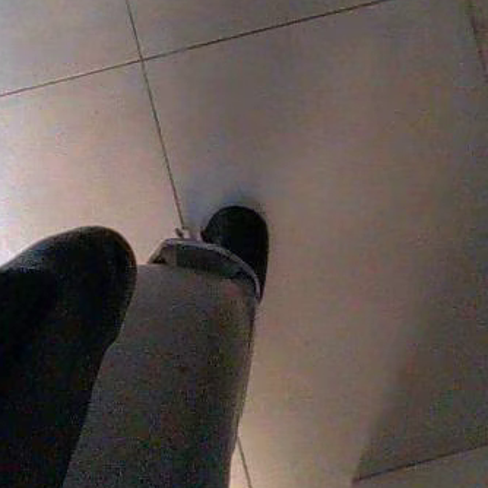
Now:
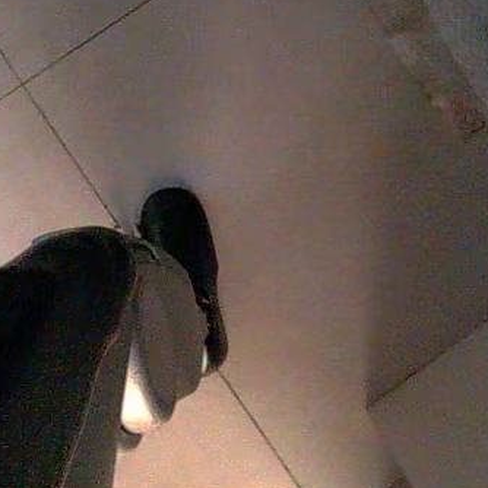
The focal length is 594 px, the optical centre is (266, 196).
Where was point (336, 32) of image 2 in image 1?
[452, 116]
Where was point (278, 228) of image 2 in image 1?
[330, 281]
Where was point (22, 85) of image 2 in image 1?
[141, 61]
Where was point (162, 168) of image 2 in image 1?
[243, 186]
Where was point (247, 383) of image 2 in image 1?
[246, 417]
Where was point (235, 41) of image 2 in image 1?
[354, 91]
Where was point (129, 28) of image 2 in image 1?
[259, 44]
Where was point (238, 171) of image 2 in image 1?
[312, 214]
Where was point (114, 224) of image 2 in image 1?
[180, 224]
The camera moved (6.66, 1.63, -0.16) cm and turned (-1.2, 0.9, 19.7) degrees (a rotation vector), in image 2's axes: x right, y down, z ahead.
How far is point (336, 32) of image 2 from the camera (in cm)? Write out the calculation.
Match in image 1: (452, 116)
Lens distortion: small
Without the rotation = (452, 116) rotated by (1.2, -0.9, -19.7) degrees = (403, 47)
Disparity in x = 403 - 336 = 67 px
Pixels from centre = 403 - 266 = 137 px
Depth = (focal length × move right - pixels from centre × move ahead) / disparity = (594 × 6.66 - 137 × (-0.16)) / 67 = (3956.04 - (-21.92)) / 67 = 3977.96 / 67 = 59.4 cm
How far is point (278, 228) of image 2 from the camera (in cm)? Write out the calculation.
Match in image 1: (330, 281)
Lens distortion: small
Without the rotation = (330, 281) rotated by (1.2, -0.9, -19.7) degrees = (343, 244)
Disparity in x = 343 - 278 = 65 px
Pixels from centre = 343 - 266 = 77 px
Depth = (focal length × move right - pixels from centre × move ahead) / disparity = (594 × 6.66 - 77 × (-0.16)) / 65 = (3956.04 - (-12.32)) / 65 = 3968.36 / 65 = 61.1 cm
